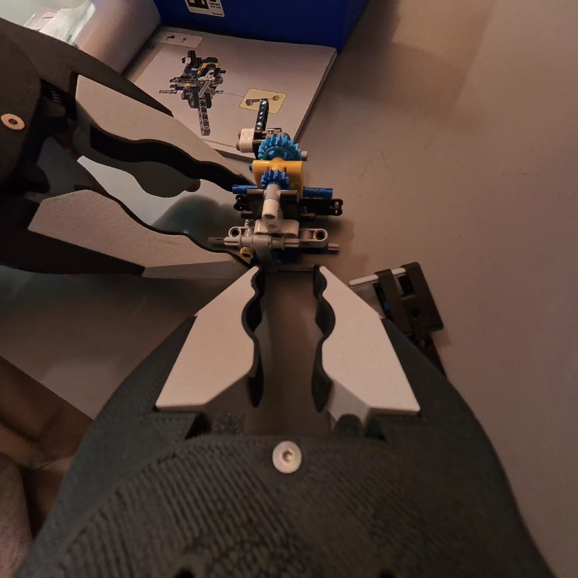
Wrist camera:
distance from camera to the blue box at x=265, y=18 = 21.0 cm
the spot at pixel x=273, y=343 depth (from camera) = 14.7 cm
3D dist the black sub-assembly at x=403, y=300 to the blue box at x=265, y=18 = 26.5 cm
nearest to cam (the black sub-assembly at x=403, y=300|the spot at pixel x=473, y=210) = The black sub-assembly at x=403, y=300
which farther the spot at pixel x=104, y=372 or the spot at pixel x=500, y=389 = The spot at pixel x=104, y=372
